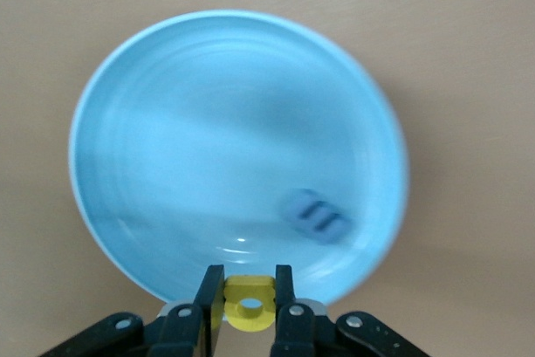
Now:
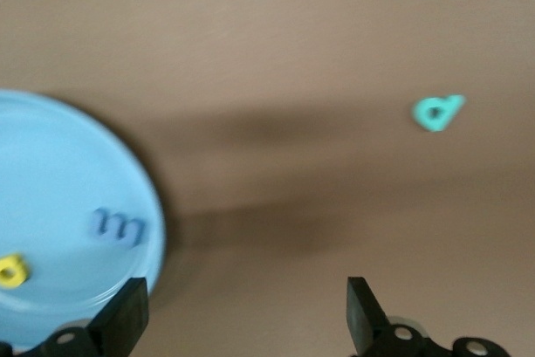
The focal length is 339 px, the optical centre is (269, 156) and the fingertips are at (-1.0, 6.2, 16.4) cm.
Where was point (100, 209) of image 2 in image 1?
[311, 192]
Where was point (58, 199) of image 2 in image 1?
[269, 162]
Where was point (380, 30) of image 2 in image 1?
out of view
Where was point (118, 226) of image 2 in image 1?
[323, 218]
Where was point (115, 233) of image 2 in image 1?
[316, 224]
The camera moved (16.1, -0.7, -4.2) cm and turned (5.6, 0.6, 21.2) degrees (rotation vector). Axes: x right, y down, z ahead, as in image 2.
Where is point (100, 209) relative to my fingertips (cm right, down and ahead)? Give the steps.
Match in image 1: (311, 192)
Lens distortion: small
Corrected for the turn = (311, 192) rotated by (-5.6, -0.6, -21.2) degrees = (324, 208)
Disparity in x = 324 - 100 = 224 px
Pixels from centre = 324 - 269 = 55 px
Depth = (focal length · move right - pixels from centre · move ahead) / disparity = (339 · 16.1 - 55 · (-4.2)) / 224 = (5457.9 - (-231)) / 224 = 5688.9 / 224 = 25.4 cm
Right of the camera = (x - centre x) · depth / focal length = (100 - 269) · 25.4 / 339 = -12.7 cm
Down from the camera = (y - centre y) · depth / focal length = (209 - 156) · 25.4 / 339 = 4.0 cm
From the fingertips = (right, down, depth) - fingertips = (-12.7, 4.0, 25.4) - (-1.0, 6.2, 16.4) = (-11.7, -2.2, 9.0) cm
If I closed now, would that point be between the fingertips? no
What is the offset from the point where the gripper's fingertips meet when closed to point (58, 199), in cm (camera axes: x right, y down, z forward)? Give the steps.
Match in image 1: (269, 162)
Lens distortion: small
Corrected for the turn = (269, 162) rotated by (-5.6, -0.6, -21.2) degrees = (274, 195)
Disparity in x = 274 - 58 = 216 px
Pixels from centre = 274 - 269 = 5 px
Depth = (focal length · move right - pixels from centre · move ahead) / disparity = (339 · 16.1 - 5 · (-4.2)) / 216 = (5457.9 - (-21)) / 216 = 5478.9 / 216 = 25.4 cm
Right of the camera ≈ -16.0 cm
Down from the camera ≈ 3.2 cm
From the fingertips = (right, down, depth) - fingertips = (-16.0, 3.2, 25.4) - (-1.0, 6.2, 16.4) = (-15.0, -3.0, 9.0) cm
If I closed now, would that point be between the fingertips? no
